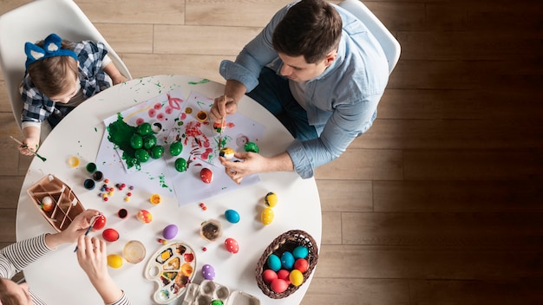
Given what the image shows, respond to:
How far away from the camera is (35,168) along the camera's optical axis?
128 cm

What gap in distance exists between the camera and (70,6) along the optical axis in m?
1.38

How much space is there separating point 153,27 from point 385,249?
1.39 m

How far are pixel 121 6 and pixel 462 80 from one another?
157cm

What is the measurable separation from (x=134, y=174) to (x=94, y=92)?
40cm

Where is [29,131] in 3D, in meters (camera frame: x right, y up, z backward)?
(-0.75, 0.07, -1.44)

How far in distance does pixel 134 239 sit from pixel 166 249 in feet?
0.31

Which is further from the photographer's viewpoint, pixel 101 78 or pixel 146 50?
pixel 146 50

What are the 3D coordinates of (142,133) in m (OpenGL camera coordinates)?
(-0.36, 0.05, -1.30)

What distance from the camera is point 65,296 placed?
1227 millimetres

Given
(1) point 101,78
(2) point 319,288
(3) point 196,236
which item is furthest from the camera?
(2) point 319,288

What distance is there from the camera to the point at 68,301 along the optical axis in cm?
123

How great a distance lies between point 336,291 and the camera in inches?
75.8

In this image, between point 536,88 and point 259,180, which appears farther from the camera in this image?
point 536,88

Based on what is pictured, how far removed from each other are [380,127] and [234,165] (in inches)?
39.5

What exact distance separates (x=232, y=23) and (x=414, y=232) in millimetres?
1213

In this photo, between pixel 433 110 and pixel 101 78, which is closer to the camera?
pixel 101 78

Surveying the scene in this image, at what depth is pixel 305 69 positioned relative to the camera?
115 cm

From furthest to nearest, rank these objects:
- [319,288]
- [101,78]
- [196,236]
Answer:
1. [319,288]
2. [101,78]
3. [196,236]

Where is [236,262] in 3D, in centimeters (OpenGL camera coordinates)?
(-10, -30, -127)

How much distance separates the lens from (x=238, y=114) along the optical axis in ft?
4.45

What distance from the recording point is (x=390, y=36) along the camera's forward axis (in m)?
1.36

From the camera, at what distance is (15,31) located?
1.37m
